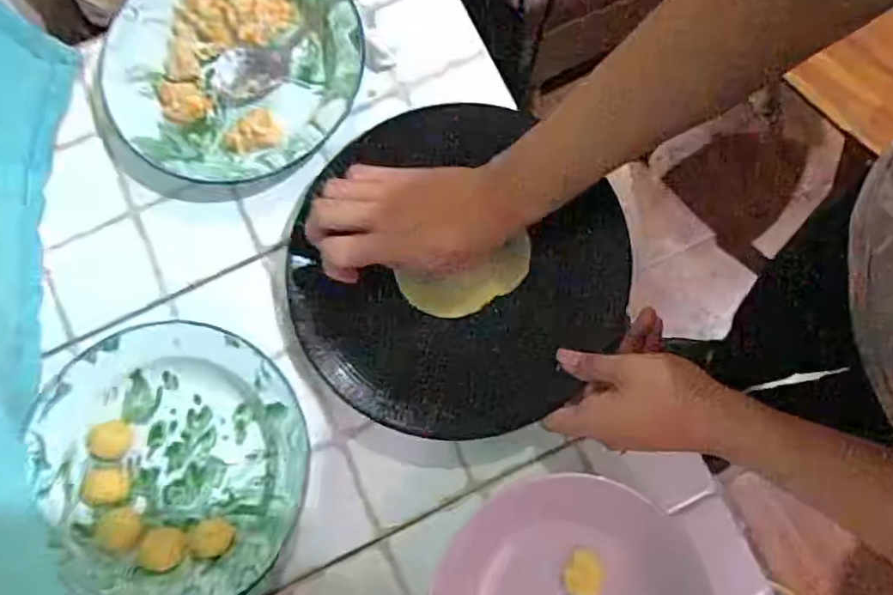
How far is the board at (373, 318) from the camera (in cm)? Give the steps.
Opposite edges: (284, 271), (632, 271)
True size ≈ 27.9 cm
Apparent size = 632 - 284 = 348 px
Focal length ≈ 650 px
Distance from the camera = focal length * true size / apparent size = 650 * 27.9 / 348 = 52.1 cm
